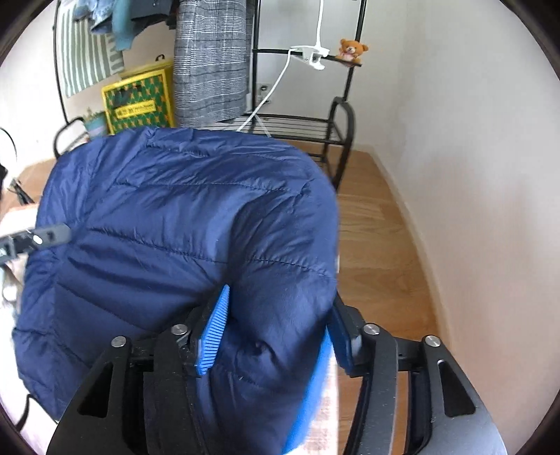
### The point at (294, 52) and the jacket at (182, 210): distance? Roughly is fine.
~60 cm

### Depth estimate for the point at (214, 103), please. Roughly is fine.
~54 cm

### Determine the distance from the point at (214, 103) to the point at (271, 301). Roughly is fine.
~64 cm

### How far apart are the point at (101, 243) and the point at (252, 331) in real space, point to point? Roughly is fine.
~14 cm

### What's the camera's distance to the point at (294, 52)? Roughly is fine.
~46 cm

